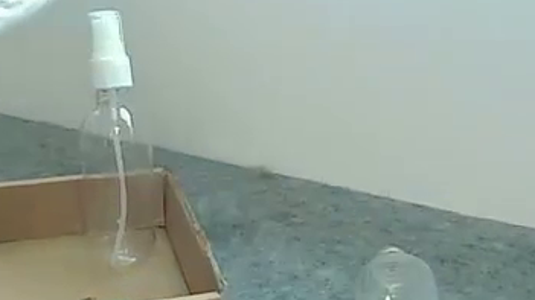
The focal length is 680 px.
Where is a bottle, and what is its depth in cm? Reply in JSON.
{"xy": [118, 157], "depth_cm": 37.9}
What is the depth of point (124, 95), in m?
0.374
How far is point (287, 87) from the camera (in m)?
0.489
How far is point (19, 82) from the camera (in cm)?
63.5
